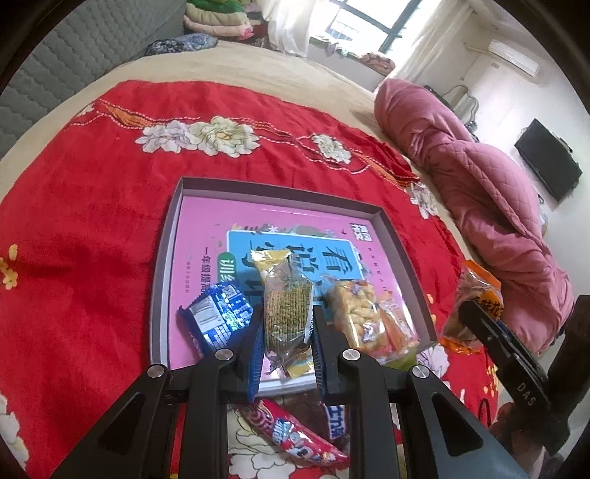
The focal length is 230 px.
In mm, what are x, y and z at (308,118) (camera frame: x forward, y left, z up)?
(490, -45, 328)

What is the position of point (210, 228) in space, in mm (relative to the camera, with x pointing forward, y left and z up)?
(240, 88, 26)

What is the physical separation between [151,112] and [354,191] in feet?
1.36

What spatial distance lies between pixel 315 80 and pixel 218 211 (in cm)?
97.3

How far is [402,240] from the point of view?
1.162 feet

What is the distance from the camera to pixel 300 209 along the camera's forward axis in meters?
0.31

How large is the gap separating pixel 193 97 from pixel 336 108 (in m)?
0.50

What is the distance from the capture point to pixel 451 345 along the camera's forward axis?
144 mm

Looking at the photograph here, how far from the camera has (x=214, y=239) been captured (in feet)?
0.77

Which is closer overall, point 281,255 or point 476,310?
point 476,310

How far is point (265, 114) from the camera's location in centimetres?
42.1

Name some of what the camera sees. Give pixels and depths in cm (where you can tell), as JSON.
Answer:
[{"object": "red flowered cloth", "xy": [74, 220]}, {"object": "yellow packet", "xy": [267, 259], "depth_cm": 20.6}, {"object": "red packet", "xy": [291, 434], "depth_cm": 13.7}, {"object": "orange-brown snack packet", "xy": [363, 313], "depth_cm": 21.2}, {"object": "blue packet", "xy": [218, 318], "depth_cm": 16.7}, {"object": "clear cracker packet", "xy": [288, 313]}]

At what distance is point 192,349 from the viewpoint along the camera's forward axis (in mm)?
165

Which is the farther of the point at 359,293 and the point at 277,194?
the point at 277,194

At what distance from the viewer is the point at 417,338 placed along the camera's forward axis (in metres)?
0.25

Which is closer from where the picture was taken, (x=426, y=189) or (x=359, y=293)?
(x=359, y=293)

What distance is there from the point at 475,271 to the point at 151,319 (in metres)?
0.27

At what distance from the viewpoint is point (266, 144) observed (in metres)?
0.35
